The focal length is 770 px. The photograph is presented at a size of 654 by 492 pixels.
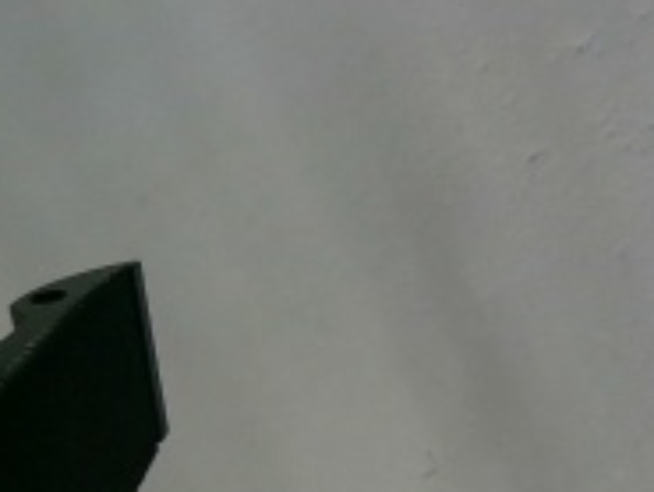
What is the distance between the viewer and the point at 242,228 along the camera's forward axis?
0.731 ft

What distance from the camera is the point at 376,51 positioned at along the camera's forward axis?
216 millimetres

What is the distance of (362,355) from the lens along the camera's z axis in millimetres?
224

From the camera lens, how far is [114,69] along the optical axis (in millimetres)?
221

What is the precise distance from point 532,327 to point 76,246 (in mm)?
131

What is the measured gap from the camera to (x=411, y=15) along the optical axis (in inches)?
8.44

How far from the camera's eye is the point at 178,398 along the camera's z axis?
22.8 centimetres

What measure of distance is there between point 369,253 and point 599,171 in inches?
2.77

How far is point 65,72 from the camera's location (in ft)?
0.729

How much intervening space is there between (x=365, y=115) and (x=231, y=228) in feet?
0.161

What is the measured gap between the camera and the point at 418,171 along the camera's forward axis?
0.218 meters

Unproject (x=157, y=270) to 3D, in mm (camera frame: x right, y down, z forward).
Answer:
(-47, 7, 226)

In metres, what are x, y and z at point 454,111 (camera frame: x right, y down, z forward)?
(0.036, -0.038, 0.216)

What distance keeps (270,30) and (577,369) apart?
0.429 feet

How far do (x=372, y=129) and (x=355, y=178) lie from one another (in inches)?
0.58

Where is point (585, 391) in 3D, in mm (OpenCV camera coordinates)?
(77, 43, 220)

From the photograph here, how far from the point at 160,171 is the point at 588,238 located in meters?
0.122

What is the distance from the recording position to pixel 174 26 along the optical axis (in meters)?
0.219
